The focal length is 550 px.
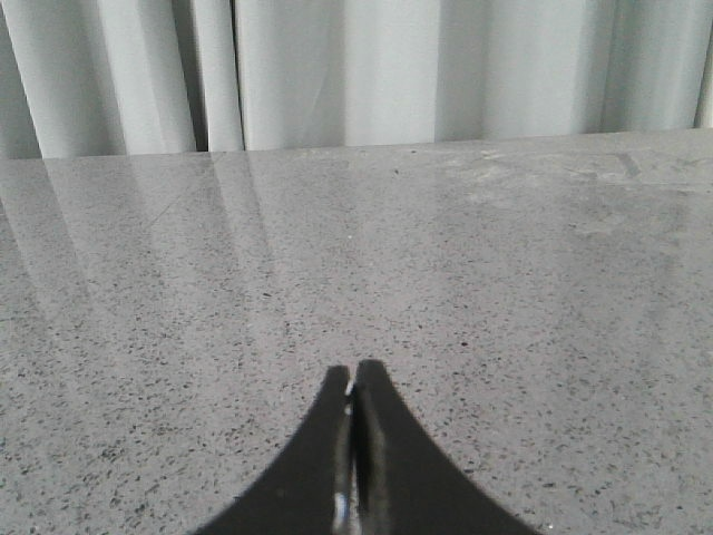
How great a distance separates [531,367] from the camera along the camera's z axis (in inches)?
10.18

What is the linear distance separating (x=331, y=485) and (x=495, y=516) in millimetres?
20

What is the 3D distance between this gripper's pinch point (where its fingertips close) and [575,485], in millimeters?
122

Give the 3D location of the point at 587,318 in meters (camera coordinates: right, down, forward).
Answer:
(0.125, 0.034, 0.294)

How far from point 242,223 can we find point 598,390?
30.2 cm

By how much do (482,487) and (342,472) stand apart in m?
0.14

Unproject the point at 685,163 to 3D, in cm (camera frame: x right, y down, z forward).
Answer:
(31.5, -8.6, 52.4)

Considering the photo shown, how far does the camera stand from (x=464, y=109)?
65.1 cm

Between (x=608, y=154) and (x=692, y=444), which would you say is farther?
(x=608, y=154)

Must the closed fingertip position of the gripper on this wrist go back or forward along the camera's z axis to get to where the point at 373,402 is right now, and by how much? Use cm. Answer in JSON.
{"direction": "back", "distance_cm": 2.3}

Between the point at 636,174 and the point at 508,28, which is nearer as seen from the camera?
the point at 636,174

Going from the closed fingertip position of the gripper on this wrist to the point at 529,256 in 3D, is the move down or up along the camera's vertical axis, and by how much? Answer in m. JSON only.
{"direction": "up", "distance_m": 0.030}

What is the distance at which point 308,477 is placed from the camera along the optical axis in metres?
0.07

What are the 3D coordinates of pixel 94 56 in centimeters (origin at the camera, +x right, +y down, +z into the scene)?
(-31.1, -23.9, 66.6)

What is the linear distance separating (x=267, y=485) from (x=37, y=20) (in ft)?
2.36

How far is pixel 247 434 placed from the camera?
0.756ft

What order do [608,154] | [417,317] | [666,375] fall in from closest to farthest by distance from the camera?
[666,375] < [417,317] < [608,154]

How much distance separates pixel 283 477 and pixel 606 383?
0.21m

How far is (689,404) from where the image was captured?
231 mm

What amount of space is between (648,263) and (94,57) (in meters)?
0.64

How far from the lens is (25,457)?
8.89 inches

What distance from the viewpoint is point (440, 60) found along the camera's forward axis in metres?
0.61

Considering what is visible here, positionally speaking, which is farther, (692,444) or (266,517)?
(692,444)

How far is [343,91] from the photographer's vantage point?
657mm

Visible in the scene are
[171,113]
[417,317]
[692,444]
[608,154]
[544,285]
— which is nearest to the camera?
[692,444]

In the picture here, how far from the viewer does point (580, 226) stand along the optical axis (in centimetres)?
40.3

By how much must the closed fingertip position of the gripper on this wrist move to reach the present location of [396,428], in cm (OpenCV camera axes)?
(0.4, -0.5, -3.2)
